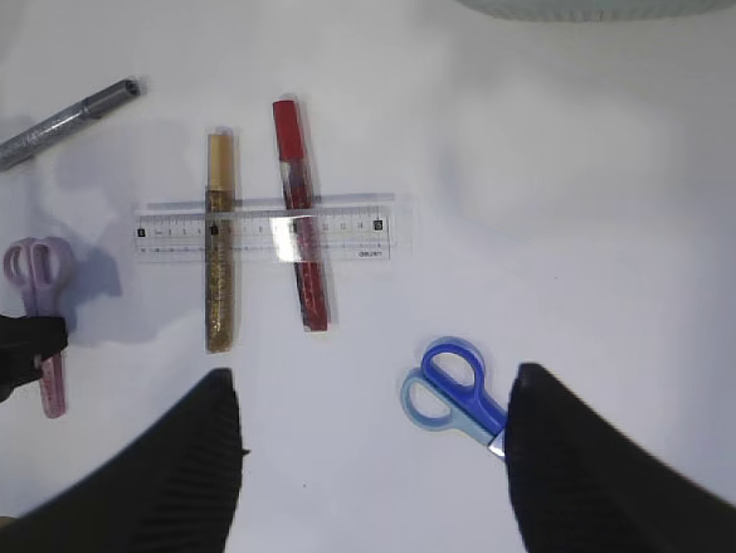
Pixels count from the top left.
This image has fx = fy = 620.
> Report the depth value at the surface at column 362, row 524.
approx. 37 centimetres
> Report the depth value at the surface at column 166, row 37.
approx. 37 centimetres
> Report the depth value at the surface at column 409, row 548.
approx. 36 centimetres
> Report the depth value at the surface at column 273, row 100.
approx. 35 centimetres
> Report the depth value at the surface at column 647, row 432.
approx. 31 centimetres
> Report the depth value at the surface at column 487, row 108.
approx. 31 centimetres
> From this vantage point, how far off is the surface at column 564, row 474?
approx. 9 centimetres
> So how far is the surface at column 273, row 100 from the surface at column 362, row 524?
approx. 25 centimetres
